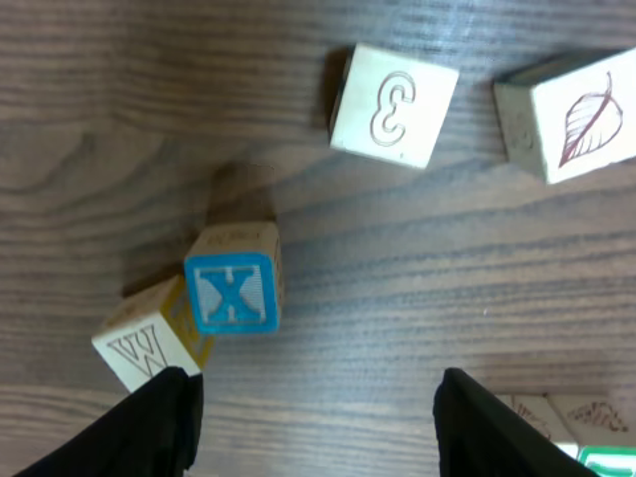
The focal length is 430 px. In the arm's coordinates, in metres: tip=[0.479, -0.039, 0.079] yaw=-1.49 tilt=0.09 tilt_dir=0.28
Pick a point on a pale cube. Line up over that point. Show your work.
Pale cube: at (233, 269)
Where the gripper would land: (306, 248)
Gap right in the picture ≈ -0.024 m
Gap up in the picture ≈ 0.005 m (measured in the arm's xy plane; from this camera angle, the point appears below the landing spot)
Picture right, in the arm's axes = (cos(yaw), sin(yaw)) = (cos(-1.49), sin(-1.49)) = (0.081, -0.997)
Picture up, in the arm's axes = (-sin(yaw), cos(yaw)) = (0.997, 0.081)
Move = gap right × picture right + gap up × picture up = -0.024 × (0.081, -0.997) + 0.005 × (0.997, 0.081) = (0.003, 0.024) m
Target = tip + move = (0.479, -0.039) + (0.003, 0.024) = (0.482, -0.015) m
Distance to move = √(0.003² + 0.024²) = 0.024 m
Lined up to begin with (within 0.02 m)? 0.024 ≥ 0.02, so no
